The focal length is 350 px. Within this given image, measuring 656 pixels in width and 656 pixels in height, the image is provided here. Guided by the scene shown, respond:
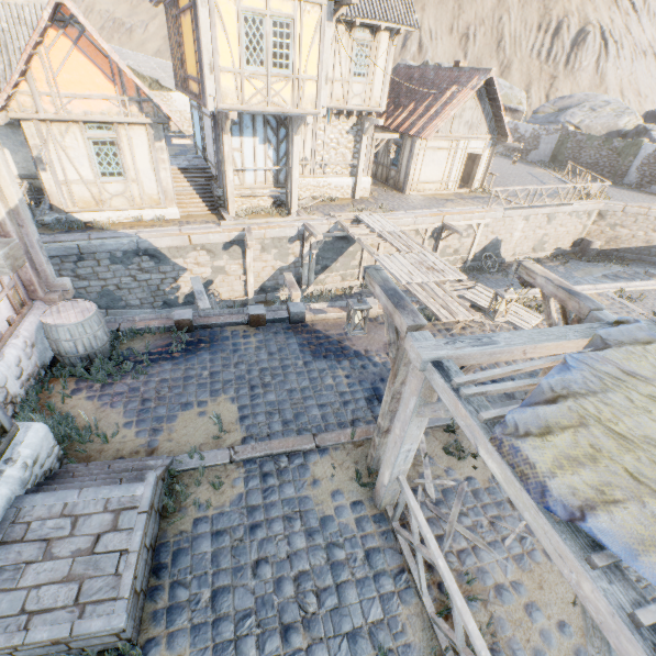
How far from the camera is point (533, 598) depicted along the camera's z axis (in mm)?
4486

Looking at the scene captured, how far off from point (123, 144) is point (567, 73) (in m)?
63.5

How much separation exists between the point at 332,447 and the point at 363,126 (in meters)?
16.1

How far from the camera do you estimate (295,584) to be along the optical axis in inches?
172

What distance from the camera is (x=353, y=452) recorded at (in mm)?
6042

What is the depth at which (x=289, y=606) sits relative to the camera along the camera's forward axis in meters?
4.18

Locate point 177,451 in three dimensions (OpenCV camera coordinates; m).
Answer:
(-2.49, 2.04, 5.75)

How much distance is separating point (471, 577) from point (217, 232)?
1284 cm

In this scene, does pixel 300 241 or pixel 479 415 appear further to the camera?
pixel 300 241

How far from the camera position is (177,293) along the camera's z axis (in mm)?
14154

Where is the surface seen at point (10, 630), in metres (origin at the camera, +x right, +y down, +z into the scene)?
(-3.00, 2.86, 3.23)

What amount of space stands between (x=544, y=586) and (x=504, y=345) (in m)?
3.50

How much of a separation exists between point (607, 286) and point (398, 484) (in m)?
12.2

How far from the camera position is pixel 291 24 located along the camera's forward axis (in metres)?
11.0

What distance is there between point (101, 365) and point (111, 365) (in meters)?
0.27

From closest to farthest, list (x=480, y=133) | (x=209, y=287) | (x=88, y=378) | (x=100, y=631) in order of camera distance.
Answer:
(x=100, y=631), (x=88, y=378), (x=209, y=287), (x=480, y=133)

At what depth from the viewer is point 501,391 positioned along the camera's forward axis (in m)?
3.24

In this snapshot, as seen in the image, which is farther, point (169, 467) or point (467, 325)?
point (467, 325)

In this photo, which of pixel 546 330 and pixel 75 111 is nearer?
pixel 546 330

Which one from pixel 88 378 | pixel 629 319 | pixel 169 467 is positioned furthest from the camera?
pixel 88 378

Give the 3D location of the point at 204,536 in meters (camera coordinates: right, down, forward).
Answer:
(-1.68, 2.86, 4.72)

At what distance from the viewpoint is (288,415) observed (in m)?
6.56

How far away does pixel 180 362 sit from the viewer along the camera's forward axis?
7490 mm
